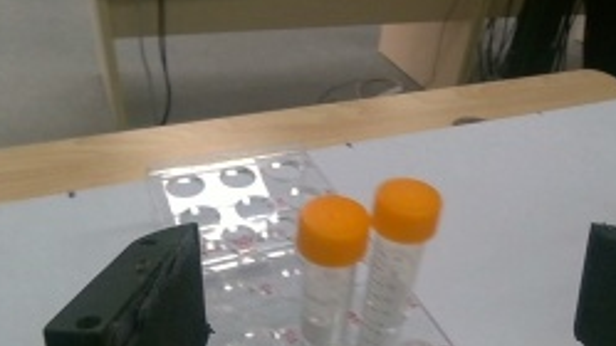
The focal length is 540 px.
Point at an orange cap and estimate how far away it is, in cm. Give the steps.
Location: (335, 218)
Edges: (298, 231), (367, 231)
Span in the image = 367 - 298 = 69 px
Real span ~ 1.9 cm
Distance from the camera = focal length * real span / span in the image = 540 * 1.9 / 69 = 14.9 cm
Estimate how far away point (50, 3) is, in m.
2.429
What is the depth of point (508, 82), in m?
0.590
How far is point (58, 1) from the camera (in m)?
2.472
